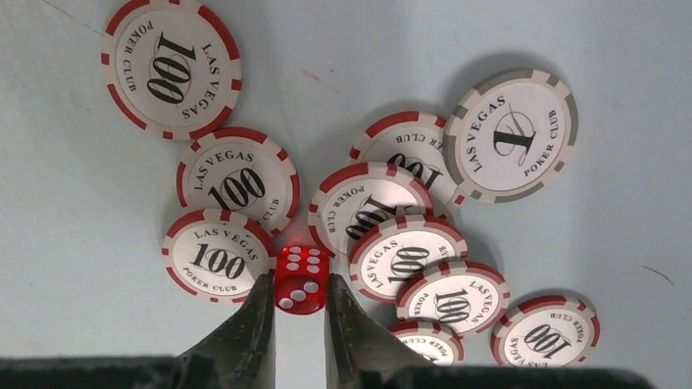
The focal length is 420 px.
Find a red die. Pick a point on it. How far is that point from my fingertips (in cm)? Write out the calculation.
Where the fingertips would meet: pixel (302, 286), depth ≈ 14.9 cm
Red die: pixel (302, 269), depth ≈ 13.8 cm
Ahead = object depth − fingertip depth = 13.8 − 14.9 = -1.1 cm
Right of the fingertips ≈ 0.0 cm
Down from the fingertips ≈ -0.7 cm
Straight-line distance = √(ahead² + right² + down²) = √((-1.1)² + 0.0² + (-0.7)²) = 1.3 cm
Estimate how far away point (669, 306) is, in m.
0.156
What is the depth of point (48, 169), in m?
0.137
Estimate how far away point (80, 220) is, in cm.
14.6
